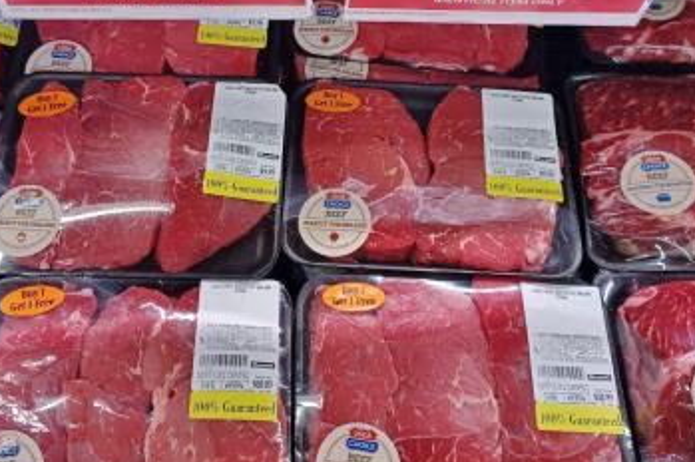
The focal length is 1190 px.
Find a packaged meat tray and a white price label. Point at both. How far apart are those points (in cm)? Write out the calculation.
Packaged meat tray: pixel (120, 405), depth ≈ 83.0 cm
White price label: pixel (570, 361), depth ≈ 85.0 cm
Gap across the image ≈ 32.0 cm
Depth gap = 85.0 − 83.0 = 2.0 cm
Distance = √(gap across the image² + depth gap²) = √(32.0² + 2.0²) = 32.1 cm
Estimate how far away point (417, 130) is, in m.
0.97
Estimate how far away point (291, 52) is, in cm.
103.4
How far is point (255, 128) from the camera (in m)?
0.95
